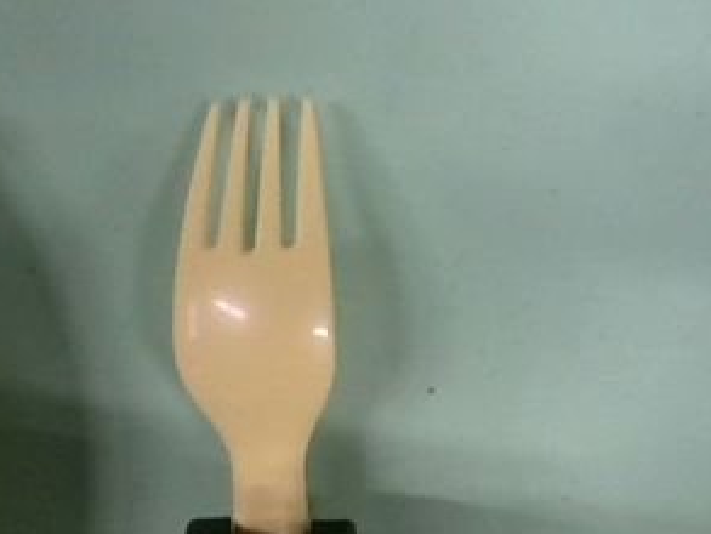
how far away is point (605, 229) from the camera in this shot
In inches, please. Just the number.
6.2
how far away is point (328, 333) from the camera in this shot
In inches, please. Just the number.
5.8
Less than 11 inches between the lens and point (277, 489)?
Yes
